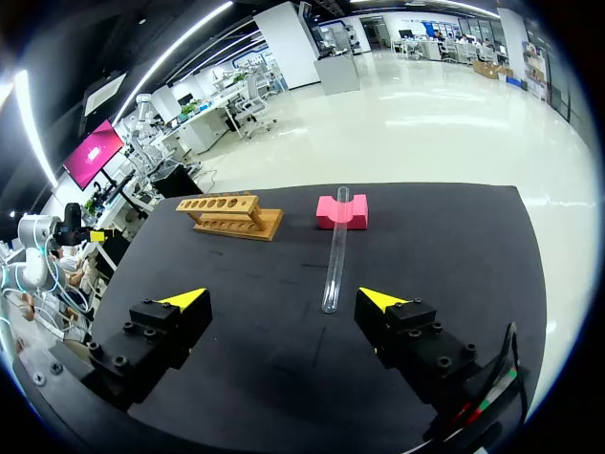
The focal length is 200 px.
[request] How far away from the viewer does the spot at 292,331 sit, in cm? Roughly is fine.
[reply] 25 cm
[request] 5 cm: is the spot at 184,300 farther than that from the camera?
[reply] yes
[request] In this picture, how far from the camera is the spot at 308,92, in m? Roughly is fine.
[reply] 3.73 m
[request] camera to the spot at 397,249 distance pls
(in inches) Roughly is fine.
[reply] 11 in
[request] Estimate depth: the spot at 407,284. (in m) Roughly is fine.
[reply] 0.24 m
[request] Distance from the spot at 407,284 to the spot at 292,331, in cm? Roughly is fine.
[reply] 17 cm
